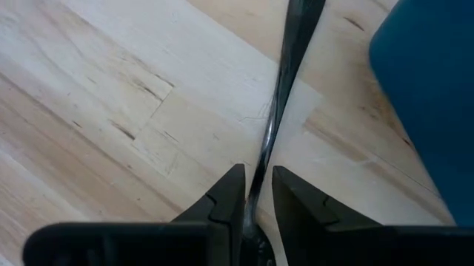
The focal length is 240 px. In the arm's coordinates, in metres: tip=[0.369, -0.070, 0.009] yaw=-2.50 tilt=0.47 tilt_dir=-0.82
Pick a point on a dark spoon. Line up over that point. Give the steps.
Dark spoon: pixel (308, 18)
Going straight down, the gripper lands at: (258, 172)
Error right in the image ≈ 0.030 m
Error up in the image ≈ 0.086 m
Image right, in the arm's axes = (cos(yaw), sin(yaw)) = (cos(-2.50), sin(-2.50)) = (-0.801, -0.598)
Image up, in the arm's axes = (-sin(yaw), cos(yaw)) = (0.598, -0.801)
Move = error right · image right + error up · image up = 0.030 · (-0.801, -0.598) + 0.086 · (0.598, -0.801) = (0.027, -0.087) m
New position = tip + move = (0.369, -0.070) + (0.027, -0.087) = (0.396, -0.157) m
Distance to move = √(0.027² + (-0.087)²) = 0.091 m
Lined up before the move (within 0.02 m)? 0.091 ≥ 0.02, so no
